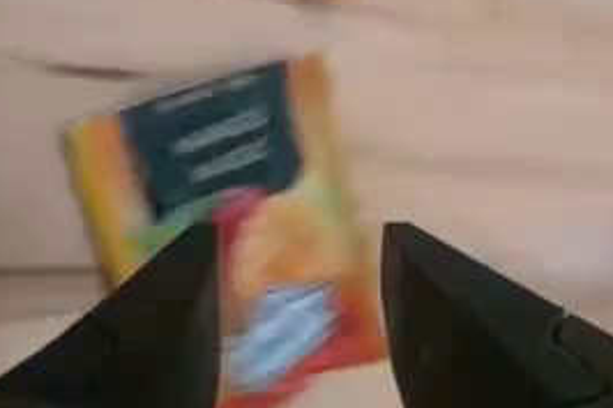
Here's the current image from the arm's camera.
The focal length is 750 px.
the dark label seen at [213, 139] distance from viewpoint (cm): 16
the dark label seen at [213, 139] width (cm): 2
